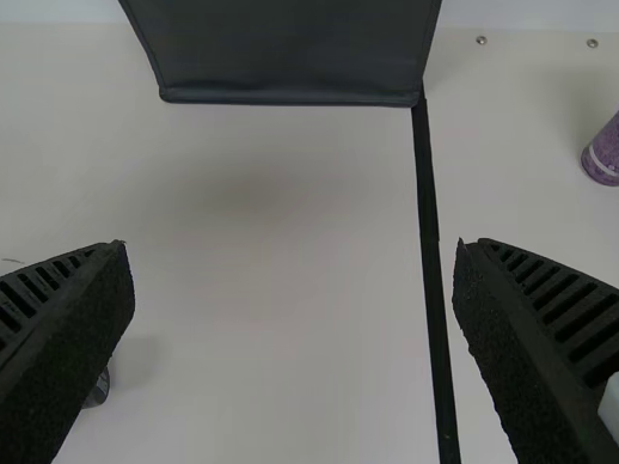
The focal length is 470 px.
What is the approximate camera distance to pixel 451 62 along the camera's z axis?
561 millimetres

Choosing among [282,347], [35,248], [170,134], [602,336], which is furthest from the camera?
[170,134]

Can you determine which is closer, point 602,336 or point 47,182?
point 602,336

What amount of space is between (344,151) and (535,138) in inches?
8.53

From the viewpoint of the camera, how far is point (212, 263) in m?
0.462

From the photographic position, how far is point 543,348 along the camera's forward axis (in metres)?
0.075

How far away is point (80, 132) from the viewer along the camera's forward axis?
529 mm

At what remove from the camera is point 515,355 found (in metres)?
0.080

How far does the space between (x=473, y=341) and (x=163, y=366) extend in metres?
0.375

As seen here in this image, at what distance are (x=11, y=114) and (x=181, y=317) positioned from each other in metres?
0.323

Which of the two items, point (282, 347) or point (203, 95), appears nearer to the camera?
point (282, 347)

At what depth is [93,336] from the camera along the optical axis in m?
0.096

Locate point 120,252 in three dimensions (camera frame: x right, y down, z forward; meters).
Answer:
(-0.043, 0.005, 0.109)

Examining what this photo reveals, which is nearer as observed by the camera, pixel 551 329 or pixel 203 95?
pixel 551 329

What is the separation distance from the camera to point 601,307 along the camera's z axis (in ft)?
0.269

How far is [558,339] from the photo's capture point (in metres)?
0.080

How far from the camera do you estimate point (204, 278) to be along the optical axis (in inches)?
17.98

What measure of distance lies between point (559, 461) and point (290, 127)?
0.488 m

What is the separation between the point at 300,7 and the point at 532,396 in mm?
425

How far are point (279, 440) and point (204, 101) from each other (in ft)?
1.198

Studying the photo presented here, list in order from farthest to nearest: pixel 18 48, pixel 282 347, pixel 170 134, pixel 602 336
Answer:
pixel 18 48
pixel 170 134
pixel 282 347
pixel 602 336

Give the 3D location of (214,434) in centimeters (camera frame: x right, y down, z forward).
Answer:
(-8.0, 17.1, 40.0)

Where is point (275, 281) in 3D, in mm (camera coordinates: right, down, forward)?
(-32, 47, 453)
